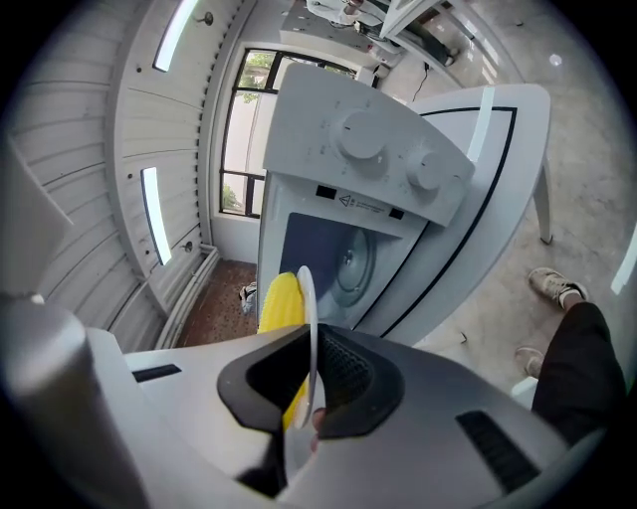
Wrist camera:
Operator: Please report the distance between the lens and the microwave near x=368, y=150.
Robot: 10.8cm
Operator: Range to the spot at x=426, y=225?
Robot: 21.0cm
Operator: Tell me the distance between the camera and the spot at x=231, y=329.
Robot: 225.4cm
